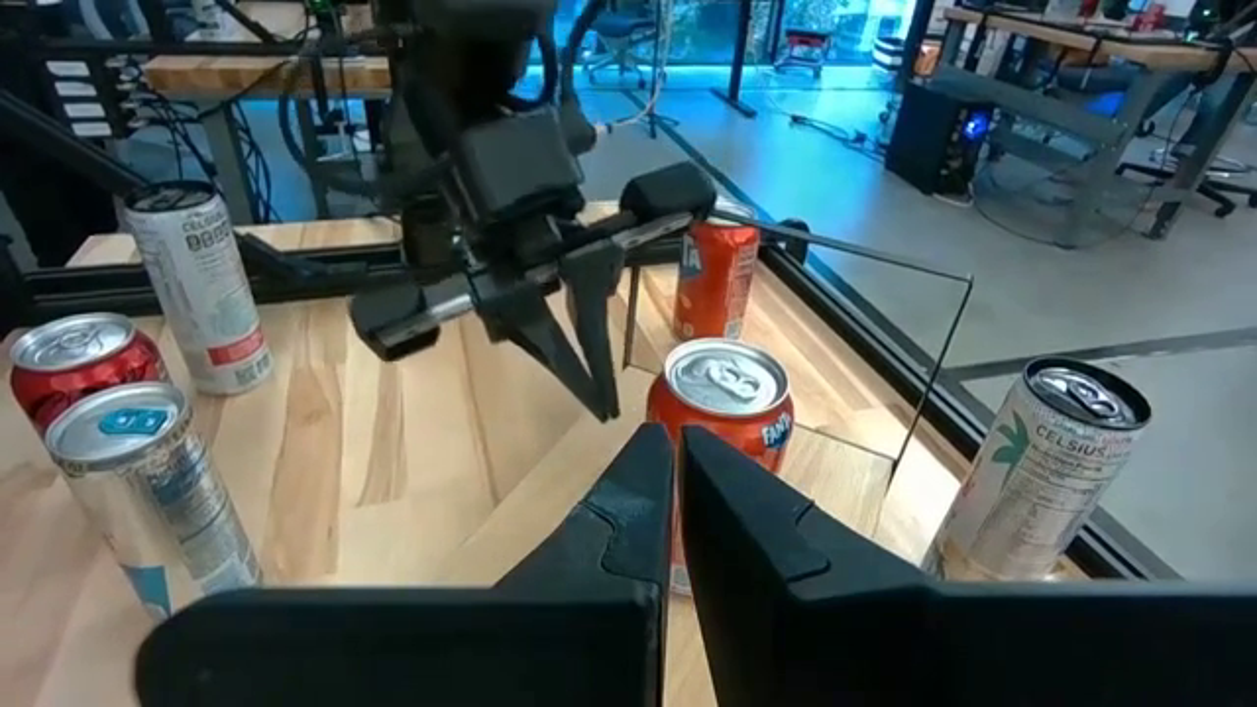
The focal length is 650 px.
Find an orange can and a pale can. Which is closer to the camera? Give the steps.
Orange can: pixel (721, 242), depth ≈ 53.0 cm
Pale can: pixel (177, 209), depth ≈ 41.6 cm
Comparison: 41.6 < 53.0
Answer: pale can
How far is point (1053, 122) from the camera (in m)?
3.03
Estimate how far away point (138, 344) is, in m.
0.36
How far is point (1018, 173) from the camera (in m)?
3.58
